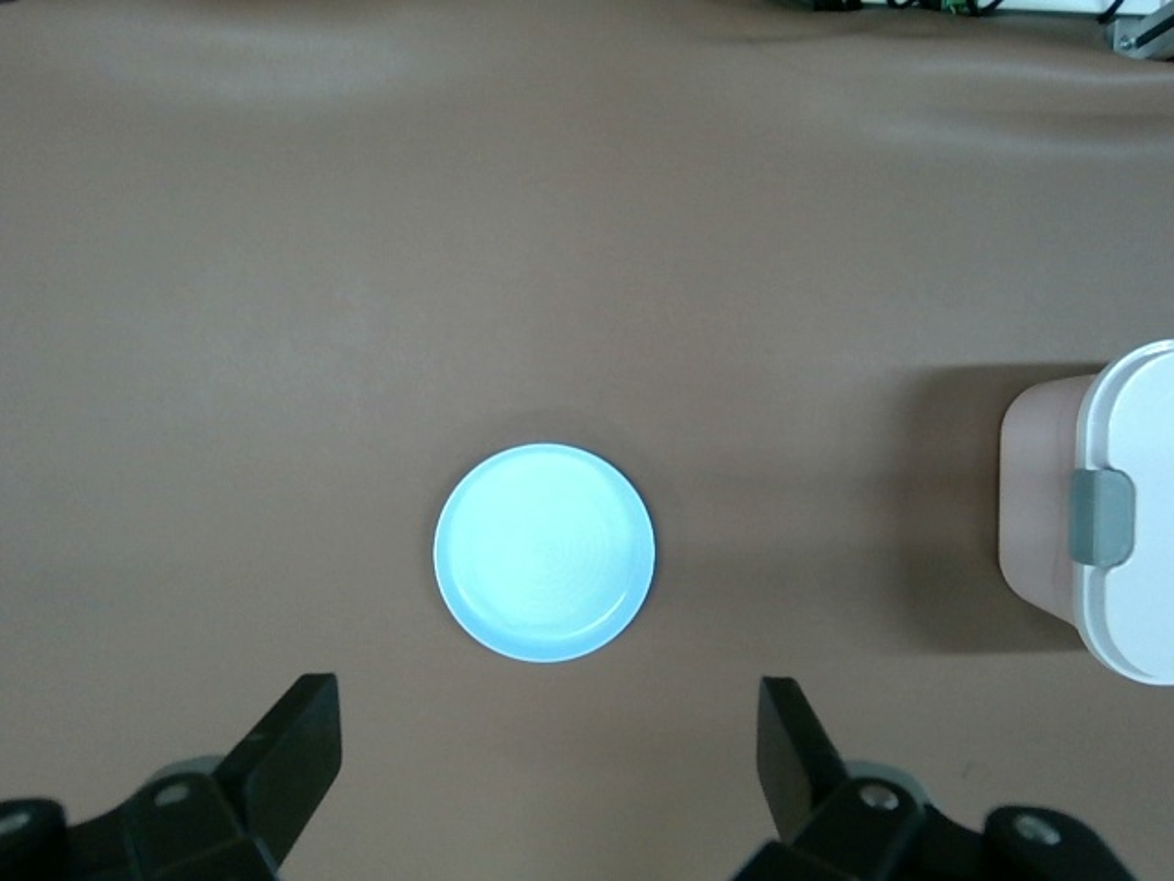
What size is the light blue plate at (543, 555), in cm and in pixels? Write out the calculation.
Real size ≈ 18.4 cm
Edges: (435, 553), (653, 553)
Apparent size = 653 - 435 = 218 px
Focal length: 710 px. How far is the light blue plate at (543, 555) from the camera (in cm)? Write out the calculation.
Distance = focal length · real size / apparent size = 710 · 18.4 / 218 = 59.9 cm
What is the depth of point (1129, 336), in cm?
62.7
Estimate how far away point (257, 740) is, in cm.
12.1
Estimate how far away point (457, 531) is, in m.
0.605
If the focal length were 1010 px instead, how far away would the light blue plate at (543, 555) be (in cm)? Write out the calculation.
Distance = focal length · real size / apparent size = 1010 · 18.4 / 218 = 85.2 cm
